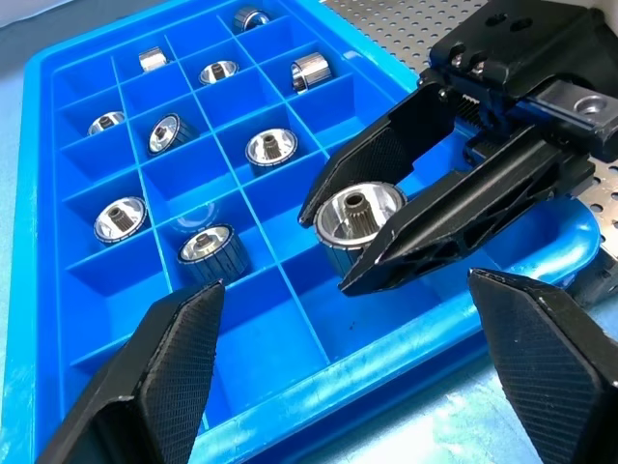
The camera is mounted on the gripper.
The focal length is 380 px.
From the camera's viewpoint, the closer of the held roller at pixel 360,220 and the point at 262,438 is the point at 262,438.
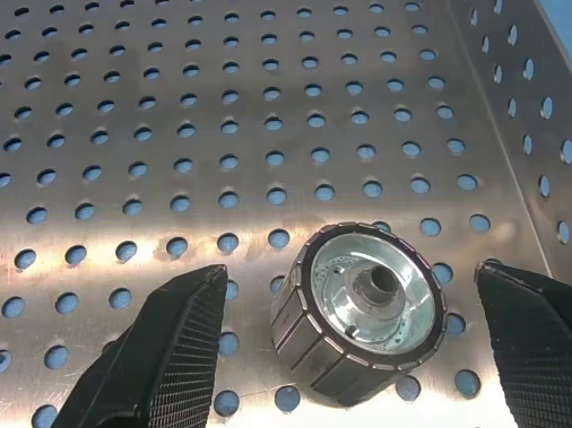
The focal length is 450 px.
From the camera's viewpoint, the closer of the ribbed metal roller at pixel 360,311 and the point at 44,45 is the ribbed metal roller at pixel 360,311.
